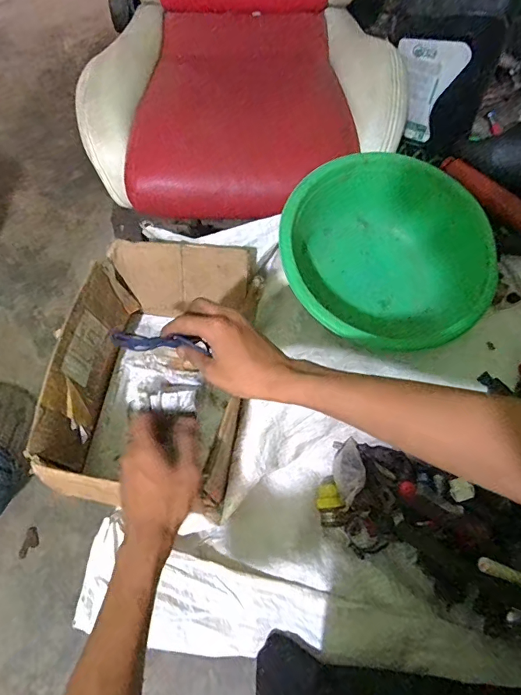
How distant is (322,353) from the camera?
59.8 cm

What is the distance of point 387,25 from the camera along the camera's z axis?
3.492ft

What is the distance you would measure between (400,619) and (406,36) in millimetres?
901

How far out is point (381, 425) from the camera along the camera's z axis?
350mm

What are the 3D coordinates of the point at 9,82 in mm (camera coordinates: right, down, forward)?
(-578, -608, 1018)

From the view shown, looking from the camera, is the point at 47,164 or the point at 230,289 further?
the point at 47,164

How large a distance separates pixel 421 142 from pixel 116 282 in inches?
25.17

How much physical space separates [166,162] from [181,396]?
13.95 inches

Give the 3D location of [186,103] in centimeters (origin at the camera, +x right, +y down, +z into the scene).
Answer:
(-12.0, -39.5, 71.8)

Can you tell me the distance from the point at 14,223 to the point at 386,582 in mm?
904

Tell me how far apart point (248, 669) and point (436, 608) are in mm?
258

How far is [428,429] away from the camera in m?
0.327

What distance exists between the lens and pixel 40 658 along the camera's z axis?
1.855 ft

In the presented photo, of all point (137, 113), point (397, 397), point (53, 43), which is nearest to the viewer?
point (397, 397)

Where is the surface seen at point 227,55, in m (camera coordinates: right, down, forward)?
(-0.058, -0.516, 0.784)

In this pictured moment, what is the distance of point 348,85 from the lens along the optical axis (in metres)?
0.734

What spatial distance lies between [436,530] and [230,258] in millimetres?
465

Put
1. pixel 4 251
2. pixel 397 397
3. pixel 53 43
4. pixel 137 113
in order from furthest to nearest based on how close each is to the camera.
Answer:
pixel 53 43, pixel 4 251, pixel 137 113, pixel 397 397

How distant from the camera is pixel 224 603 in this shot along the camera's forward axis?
577 millimetres

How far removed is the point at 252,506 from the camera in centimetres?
62.4

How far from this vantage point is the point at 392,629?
577 millimetres

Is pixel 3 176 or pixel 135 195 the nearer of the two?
pixel 135 195

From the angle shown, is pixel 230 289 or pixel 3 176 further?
pixel 3 176
